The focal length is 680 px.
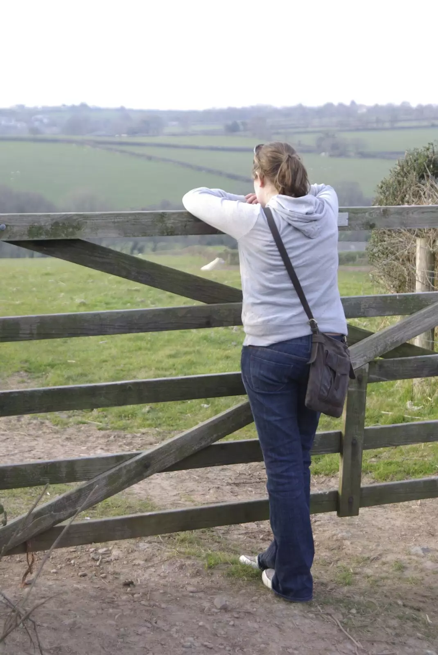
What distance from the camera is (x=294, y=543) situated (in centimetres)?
313

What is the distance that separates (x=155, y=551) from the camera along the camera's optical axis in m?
3.87

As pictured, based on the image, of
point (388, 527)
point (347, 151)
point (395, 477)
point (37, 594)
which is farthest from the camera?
point (347, 151)

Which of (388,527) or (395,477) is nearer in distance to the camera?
(388,527)

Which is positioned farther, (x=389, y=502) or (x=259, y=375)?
(x=389, y=502)

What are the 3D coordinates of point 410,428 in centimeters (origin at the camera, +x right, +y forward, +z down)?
(104, 371, 55)

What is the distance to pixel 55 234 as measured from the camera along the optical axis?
114 inches

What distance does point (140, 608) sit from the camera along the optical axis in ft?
10.5

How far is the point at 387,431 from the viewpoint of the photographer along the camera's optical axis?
3686 mm

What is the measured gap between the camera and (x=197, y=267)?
60.6ft

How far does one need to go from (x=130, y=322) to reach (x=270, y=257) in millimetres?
773

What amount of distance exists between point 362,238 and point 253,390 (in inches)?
364

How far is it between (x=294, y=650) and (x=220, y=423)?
3.46ft

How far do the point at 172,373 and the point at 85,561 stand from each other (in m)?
4.70

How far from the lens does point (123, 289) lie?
13891 mm

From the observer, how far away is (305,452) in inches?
127

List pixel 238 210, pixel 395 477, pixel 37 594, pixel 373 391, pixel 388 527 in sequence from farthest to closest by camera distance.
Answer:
1. pixel 373 391
2. pixel 395 477
3. pixel 388 527
4. pixel 37 594
5. pixel 238 210

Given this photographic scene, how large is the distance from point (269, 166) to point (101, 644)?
2.15 metres

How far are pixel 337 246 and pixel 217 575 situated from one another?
6.03ft

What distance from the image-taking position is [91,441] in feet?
19.4

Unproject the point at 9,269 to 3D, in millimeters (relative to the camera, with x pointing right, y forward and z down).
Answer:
(-5364, 17422, -1494)

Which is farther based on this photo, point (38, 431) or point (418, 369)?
point (38, 431)

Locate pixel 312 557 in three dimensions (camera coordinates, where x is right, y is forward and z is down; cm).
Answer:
(45, 325, 110)
